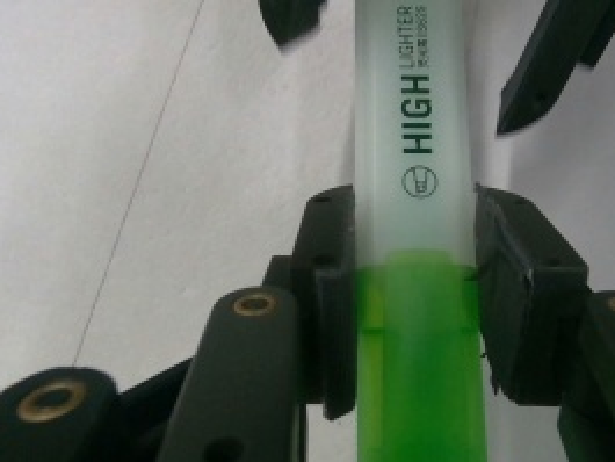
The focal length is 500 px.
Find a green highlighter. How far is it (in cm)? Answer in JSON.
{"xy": [418, 388], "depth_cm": 8.6}
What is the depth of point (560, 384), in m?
0.083
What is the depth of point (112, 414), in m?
0.061
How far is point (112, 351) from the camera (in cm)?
13.7
